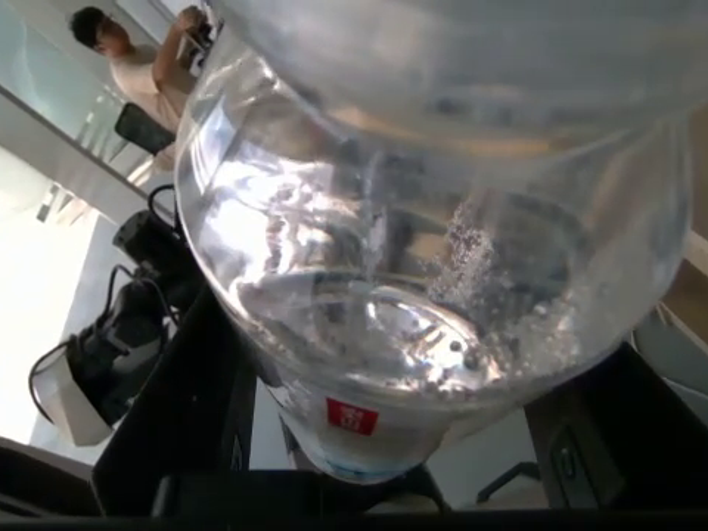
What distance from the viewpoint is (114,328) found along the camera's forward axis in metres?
0.579

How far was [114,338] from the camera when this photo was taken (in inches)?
22.92

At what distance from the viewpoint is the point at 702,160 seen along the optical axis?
645mm

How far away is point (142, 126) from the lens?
9.118 ft

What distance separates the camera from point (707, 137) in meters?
0.660

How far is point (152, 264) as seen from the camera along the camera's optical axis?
1.807 ft

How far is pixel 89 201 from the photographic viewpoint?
251.8 centimetres

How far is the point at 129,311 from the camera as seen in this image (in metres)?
0.574

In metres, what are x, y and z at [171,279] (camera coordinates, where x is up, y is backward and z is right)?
(-0.017, -0.564, -0.216)

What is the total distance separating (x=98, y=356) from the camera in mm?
592
